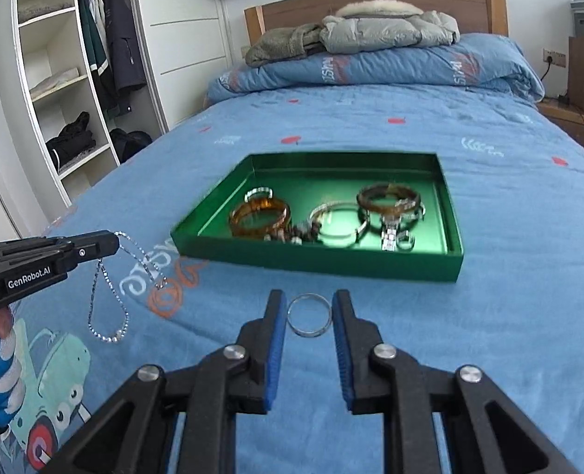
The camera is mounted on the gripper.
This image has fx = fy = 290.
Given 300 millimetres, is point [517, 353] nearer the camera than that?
Yes.

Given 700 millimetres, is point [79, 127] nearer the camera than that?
No.

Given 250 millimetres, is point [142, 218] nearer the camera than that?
No.

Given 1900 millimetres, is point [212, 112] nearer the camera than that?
Yes.

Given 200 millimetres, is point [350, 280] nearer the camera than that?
No.

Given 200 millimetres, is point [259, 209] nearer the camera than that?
No.

